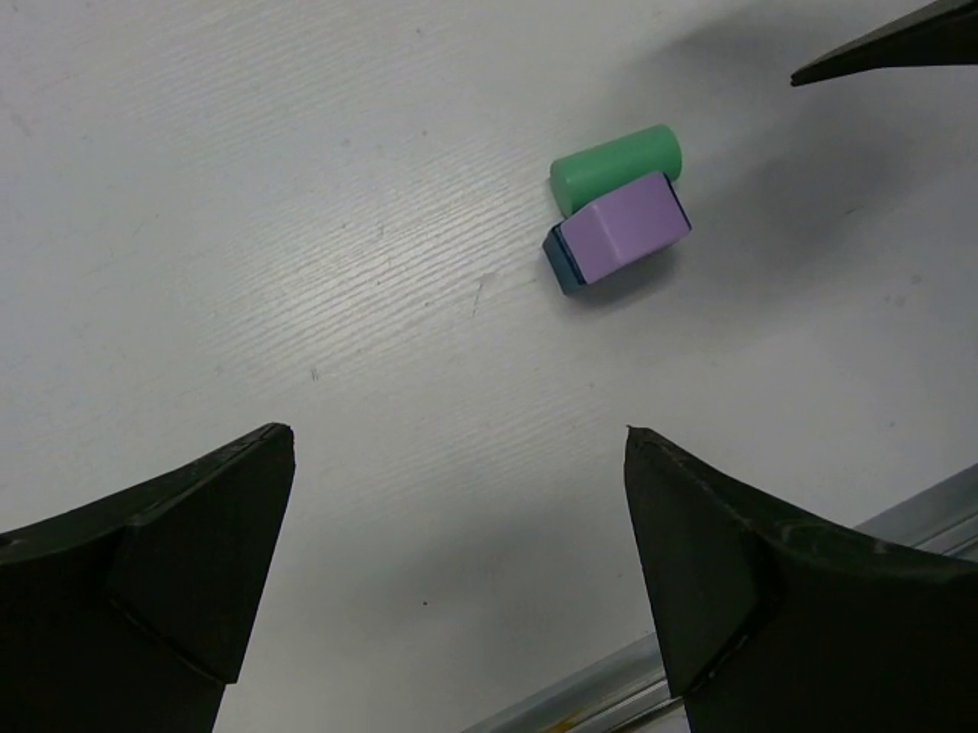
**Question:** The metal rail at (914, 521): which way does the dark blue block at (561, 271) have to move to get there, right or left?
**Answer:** Right.

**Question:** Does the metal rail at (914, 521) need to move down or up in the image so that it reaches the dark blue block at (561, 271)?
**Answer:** Up.

